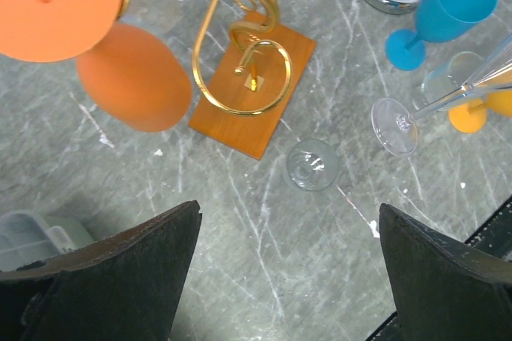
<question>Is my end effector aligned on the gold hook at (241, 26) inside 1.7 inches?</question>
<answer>Nope</answer>
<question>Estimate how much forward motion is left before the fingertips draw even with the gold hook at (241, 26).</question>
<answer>Around 9.9 inches to go.</answer>
